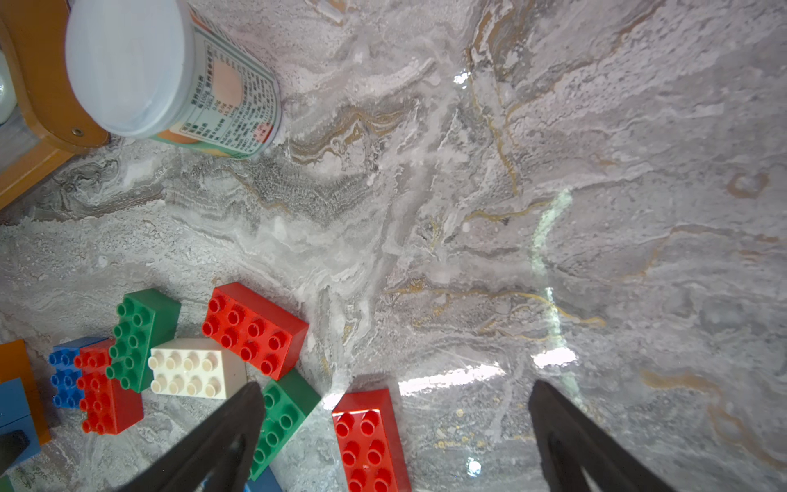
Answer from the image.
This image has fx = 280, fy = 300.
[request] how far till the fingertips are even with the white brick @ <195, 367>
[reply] 6.9 centimetres
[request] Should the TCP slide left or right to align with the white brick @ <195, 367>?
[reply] Left
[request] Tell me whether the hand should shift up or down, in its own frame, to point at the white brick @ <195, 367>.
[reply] Down
